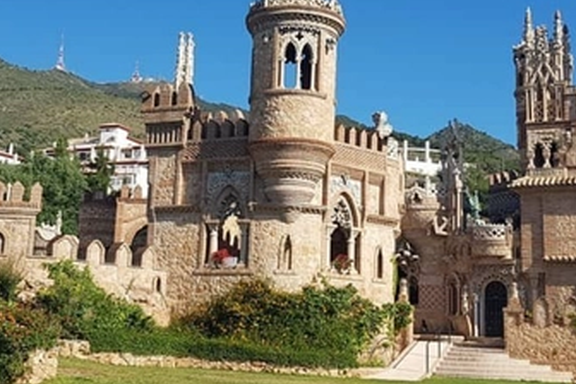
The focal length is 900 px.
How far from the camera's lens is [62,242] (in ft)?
104

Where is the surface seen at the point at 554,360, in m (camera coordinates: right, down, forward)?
(9.55, 6.02, 32.74)

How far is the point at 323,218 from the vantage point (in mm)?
33797

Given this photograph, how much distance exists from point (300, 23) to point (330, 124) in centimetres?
393

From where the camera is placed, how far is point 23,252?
32467 mm

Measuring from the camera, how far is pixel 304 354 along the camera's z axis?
31.0m

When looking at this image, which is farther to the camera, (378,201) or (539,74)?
(539,74)

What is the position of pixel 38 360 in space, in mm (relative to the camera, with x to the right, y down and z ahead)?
(-5890, 3970, 21617)

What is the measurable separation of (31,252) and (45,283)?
2537 mm

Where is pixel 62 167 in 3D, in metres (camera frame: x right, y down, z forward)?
(-17.28, -1.93, 69.14)

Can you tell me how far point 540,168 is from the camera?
44.8 meters

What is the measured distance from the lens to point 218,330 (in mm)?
32381

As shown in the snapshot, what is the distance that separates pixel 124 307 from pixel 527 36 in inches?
1250

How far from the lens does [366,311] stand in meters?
32.9

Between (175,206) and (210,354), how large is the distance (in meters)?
6.65

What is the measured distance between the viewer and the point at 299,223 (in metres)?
33.2

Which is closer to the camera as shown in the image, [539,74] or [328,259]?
[328,259]

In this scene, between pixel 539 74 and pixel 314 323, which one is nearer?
pixel 314 323

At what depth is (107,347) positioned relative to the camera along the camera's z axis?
30182 millimetres

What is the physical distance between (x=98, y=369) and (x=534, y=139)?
29.8 meters

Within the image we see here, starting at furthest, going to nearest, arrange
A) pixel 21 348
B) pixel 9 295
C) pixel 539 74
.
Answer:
pixel 539 74
pixel 9 295
pixel 21 348

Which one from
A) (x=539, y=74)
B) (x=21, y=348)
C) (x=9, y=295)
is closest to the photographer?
(x=21, y=348)

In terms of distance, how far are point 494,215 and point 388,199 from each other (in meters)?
24.6
